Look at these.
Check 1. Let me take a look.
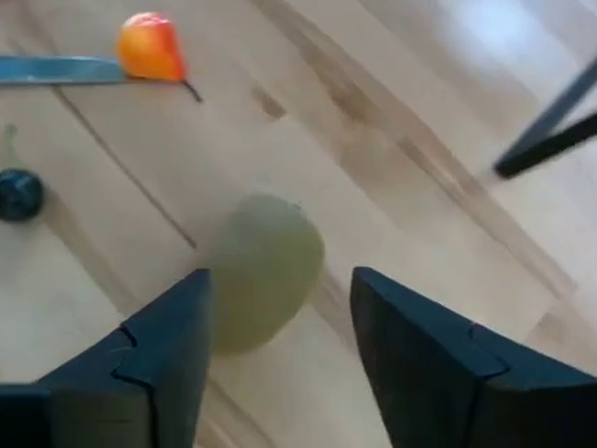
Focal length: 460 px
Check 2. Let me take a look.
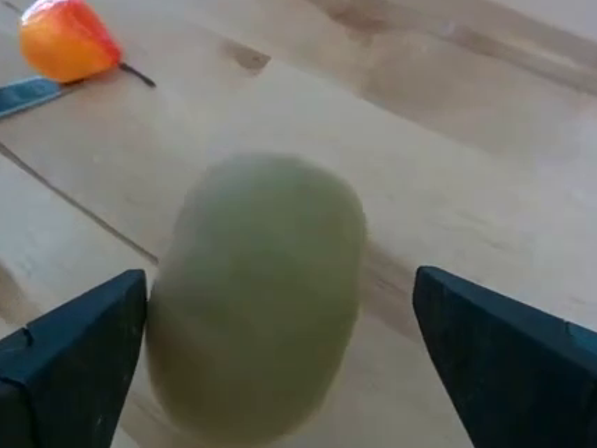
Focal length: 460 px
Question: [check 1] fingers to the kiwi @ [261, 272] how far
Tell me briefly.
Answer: The distance from the fingertips to the kiwi @ [261, 272] is 3.0in.

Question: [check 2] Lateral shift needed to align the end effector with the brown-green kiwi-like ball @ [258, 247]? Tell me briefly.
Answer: The off-center distance of the brown-green kiwi-like ball @ [258, 247] from the gripper centerline is 0.3in left.

